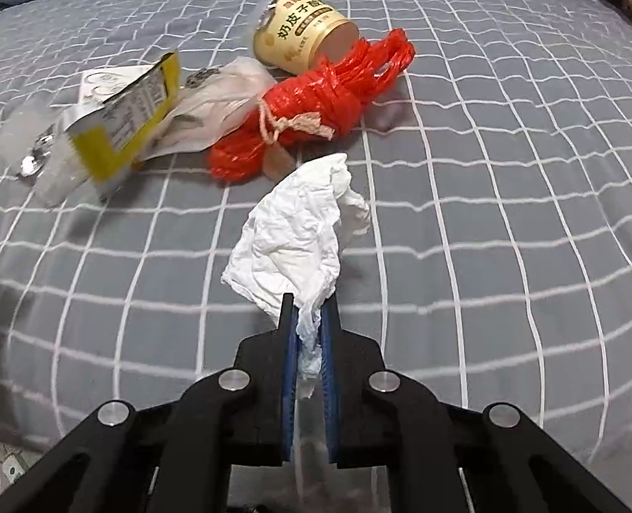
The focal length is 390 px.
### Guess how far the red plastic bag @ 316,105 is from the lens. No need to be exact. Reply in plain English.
The estimated depth of the red plastic bag @ 316,105 from the camera is 0.24 meters.

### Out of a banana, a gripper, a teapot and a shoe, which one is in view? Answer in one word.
Gripper

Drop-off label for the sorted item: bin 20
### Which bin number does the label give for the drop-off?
The label gives bin 20.

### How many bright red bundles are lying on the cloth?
Just one

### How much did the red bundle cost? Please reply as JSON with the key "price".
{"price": "can't tell from the photo"}

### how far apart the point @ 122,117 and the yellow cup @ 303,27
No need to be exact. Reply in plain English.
distance from the point @ 122,117 to the yellow cup @ 303,27 is roughly 0.16 meters

